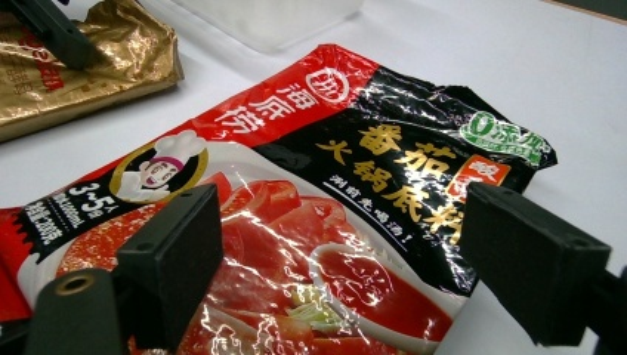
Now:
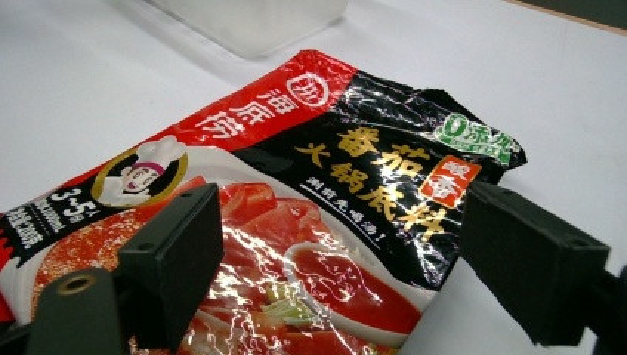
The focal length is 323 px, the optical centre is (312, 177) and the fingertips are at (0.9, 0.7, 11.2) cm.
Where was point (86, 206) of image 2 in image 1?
[105, 201]
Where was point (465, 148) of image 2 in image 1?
[492, 148]
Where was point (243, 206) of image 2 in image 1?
[266, 204]
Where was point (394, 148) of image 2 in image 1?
[418, 146]
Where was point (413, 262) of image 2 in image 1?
[442, 266]
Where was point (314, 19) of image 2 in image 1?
[330, 13]
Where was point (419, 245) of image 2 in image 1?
[447, 248]
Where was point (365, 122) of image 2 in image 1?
[388, 119]
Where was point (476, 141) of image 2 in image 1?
[504, 140]
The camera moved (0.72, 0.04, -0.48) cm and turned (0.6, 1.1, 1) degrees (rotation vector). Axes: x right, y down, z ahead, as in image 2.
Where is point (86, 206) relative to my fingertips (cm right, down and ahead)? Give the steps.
In image 1: (105, 201)
Lens distortion: small, but there's too little parallax to triangulate reliably
Depth by eye: about 11.8 cm
Right of the camera = (x - centre x) * depth / focal length = (86 - 312) * 11.8 / 323 = -8.3 cm
Down from the camera = (y - centre y) * depth / focal length = (206 - 177) * 11.8 / 323 = 1.1 cm
Offset = (right, down, depth) - fingertips = (-8.3, 1.1, 11.8) - (0.9, 0.7, 11.2) = (-9.2, 0.4, 0.6) cm
Would the fingertips close on that exact spot? no
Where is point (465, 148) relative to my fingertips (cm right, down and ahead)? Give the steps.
In image 1: (492, 148)
Lens distortion: small, but there's too little parallax to triangulate reliably
Depth by eye: about 16.1 cm
Right of the camera = (x - centre x) * depth / focal length = (465 - 312) * 16.1 / 323 = 7.6 cm
Down from the camera = (y - centre y) * depth / focal length = (148 - 177) * 16.1 / 323 = -1.4 cm
Offset = (right, down, depth) - fingertips = (7.6, -1.4, 16.1) - (0.9, 0.7, 11.2) = (6.7, -2.1, 4.9) cm
Would the fingertips close on that exact spot? no
